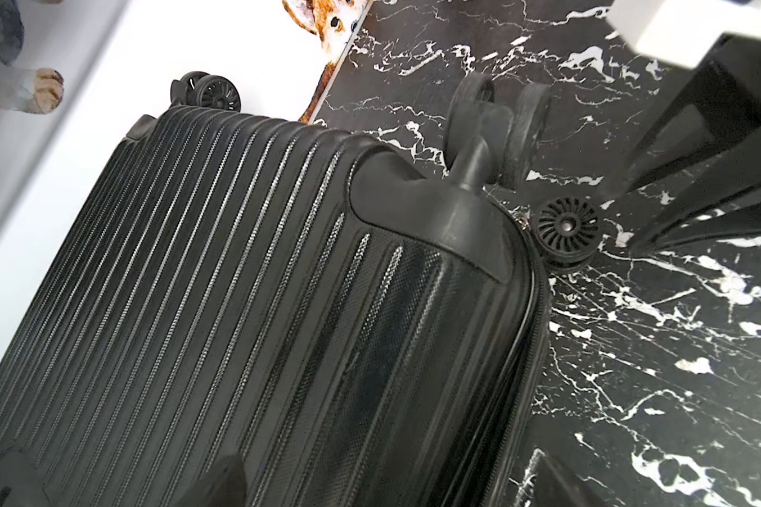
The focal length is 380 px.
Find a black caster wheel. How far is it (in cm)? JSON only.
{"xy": [567, 230], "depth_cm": 34.3}
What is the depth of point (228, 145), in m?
0.26
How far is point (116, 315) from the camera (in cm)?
26.3
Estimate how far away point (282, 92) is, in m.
0.58
